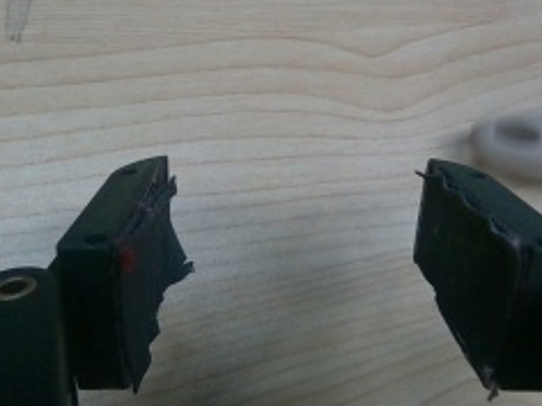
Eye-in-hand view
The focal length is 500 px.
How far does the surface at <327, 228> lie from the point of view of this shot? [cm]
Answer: The estimated depth of the surface at <327, 228> from the camera is 14.4 centimetres.
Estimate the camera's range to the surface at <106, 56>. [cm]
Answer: From the viewpoint of this photo, the surface at <106, 56> is 16.3 centimetres away.
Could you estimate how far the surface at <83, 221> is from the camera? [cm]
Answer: Measured from the camera, the surface at <83, 221> is 7.7 centimetres away.
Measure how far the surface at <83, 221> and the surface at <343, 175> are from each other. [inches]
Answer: The Euclidean distance from the surface at <83, 221> to the surface at <343, 175> measures 3.7 inches.
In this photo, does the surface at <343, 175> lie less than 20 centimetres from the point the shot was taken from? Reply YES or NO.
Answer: YES
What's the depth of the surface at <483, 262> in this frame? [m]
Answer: The surface at <483, 262> appears at a camera distance of 0.083 metres.
